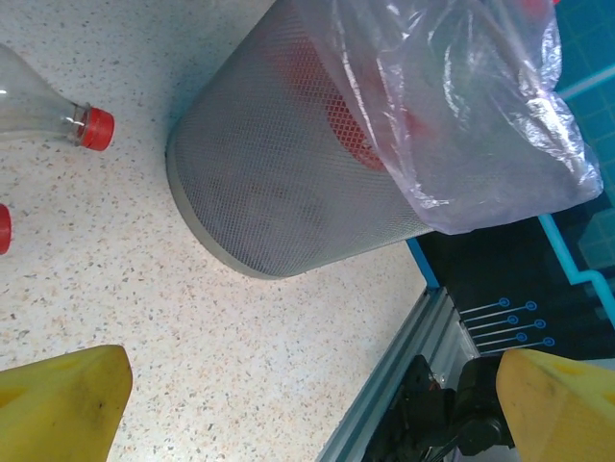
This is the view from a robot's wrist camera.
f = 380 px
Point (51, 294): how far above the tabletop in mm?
0 millimeters

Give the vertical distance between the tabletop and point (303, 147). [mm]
145 millimeters

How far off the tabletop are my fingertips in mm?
212 millimeters

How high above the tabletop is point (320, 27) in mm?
209 millimeters

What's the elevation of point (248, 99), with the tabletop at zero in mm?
120 millimeters

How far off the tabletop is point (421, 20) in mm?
250 millimeters

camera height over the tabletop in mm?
278 millimeters

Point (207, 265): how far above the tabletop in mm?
0 millimeters

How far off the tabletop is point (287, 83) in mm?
157 millimeters

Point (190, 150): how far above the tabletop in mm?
38 millimeters

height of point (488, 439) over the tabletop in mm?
112 millimeters

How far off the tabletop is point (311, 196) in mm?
124 millimeters

